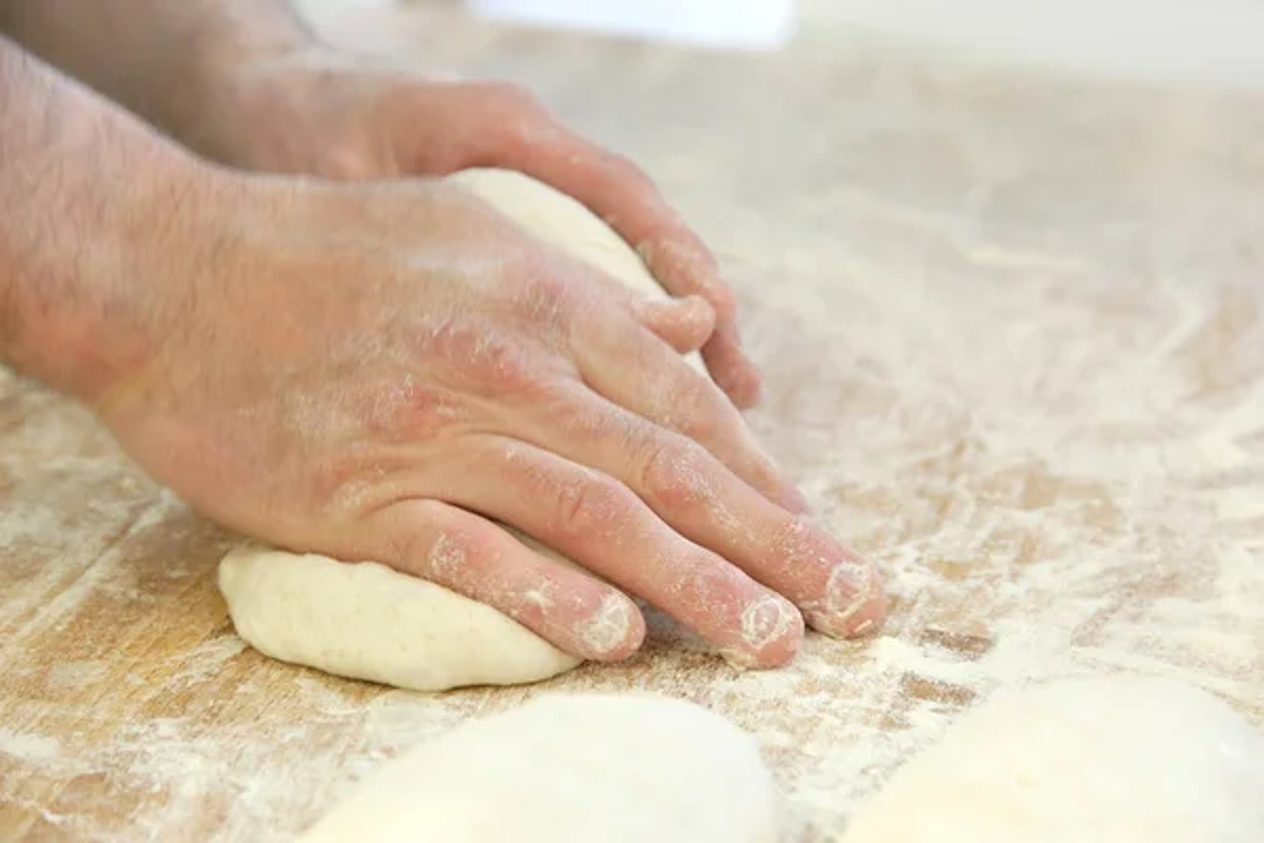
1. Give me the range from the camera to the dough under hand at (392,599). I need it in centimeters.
57.5cm
